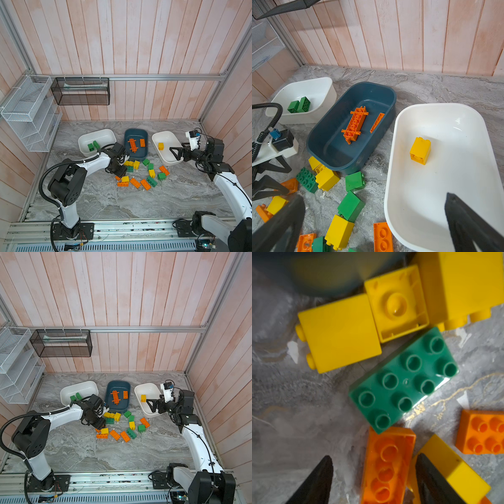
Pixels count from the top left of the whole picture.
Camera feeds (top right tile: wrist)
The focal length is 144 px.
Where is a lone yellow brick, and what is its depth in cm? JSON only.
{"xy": [420, 150], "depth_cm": 29.8}
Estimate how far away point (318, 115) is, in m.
0.46
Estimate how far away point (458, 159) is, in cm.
29.6
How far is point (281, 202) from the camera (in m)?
0.32
